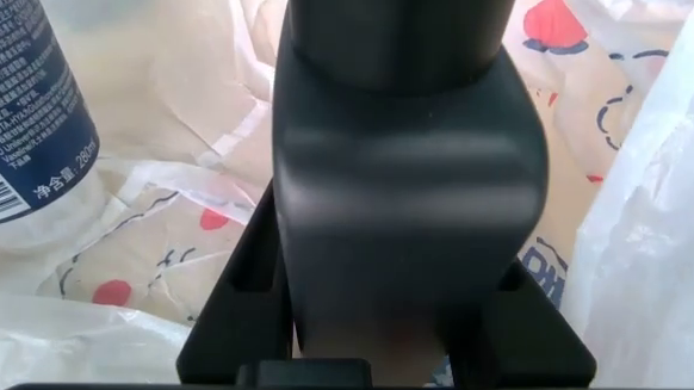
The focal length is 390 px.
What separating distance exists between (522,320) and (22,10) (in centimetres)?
16.5

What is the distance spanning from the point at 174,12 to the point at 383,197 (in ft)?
0.707

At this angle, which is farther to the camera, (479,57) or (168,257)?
(168,257)

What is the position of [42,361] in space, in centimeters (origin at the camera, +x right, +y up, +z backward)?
(-9.6, -5.3, -12.1)

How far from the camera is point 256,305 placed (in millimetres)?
76

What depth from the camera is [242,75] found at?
0.234 m

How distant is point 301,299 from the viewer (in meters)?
0.069

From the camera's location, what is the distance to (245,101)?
0.228 metres

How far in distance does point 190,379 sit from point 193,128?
0.556 ft

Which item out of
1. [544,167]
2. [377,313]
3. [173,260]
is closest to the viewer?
[544,167]

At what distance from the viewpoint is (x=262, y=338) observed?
7.0 centimetres

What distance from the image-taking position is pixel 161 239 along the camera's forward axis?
0.550 feet

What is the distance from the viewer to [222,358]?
0.220 ft

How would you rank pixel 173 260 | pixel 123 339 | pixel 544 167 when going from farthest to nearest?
pixel 173 260
pixel 123 339
pixel 544 167

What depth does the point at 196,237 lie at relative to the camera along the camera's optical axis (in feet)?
0.556

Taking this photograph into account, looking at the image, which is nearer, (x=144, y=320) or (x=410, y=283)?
(x=410, y=283)

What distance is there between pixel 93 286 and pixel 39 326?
23 mm

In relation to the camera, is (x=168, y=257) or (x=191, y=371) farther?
(x=168, y=257)

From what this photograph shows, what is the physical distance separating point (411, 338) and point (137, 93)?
0.608ft

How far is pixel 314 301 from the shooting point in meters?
0.069

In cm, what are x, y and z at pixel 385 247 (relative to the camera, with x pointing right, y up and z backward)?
(0.6, -0.7, -5.6)

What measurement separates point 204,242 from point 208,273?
1.6 centimetres

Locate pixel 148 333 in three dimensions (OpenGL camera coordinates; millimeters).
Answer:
(-68, -47, -132)
